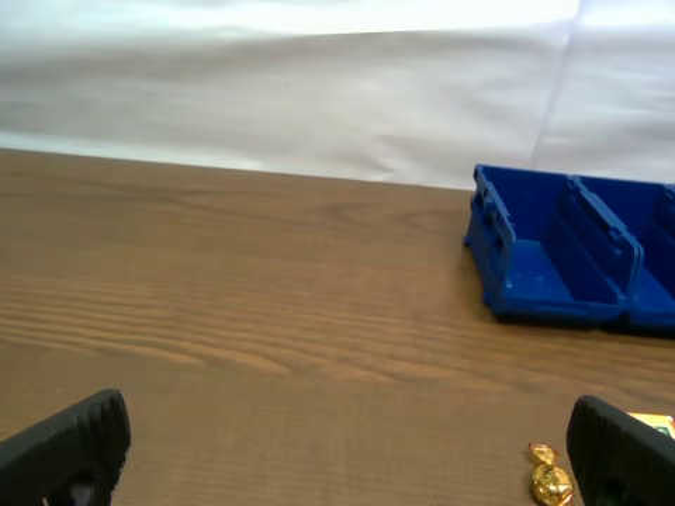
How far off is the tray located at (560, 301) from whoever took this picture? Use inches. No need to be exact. Approx. 14 inches.
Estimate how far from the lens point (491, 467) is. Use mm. Approx. 266 millimeters.
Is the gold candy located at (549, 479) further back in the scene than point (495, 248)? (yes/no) No.
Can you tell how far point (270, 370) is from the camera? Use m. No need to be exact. Approx. 0.31 meters.
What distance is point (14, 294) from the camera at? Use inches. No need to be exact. Approx. 14 inches.
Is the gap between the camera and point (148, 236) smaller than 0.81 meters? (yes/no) Yes.
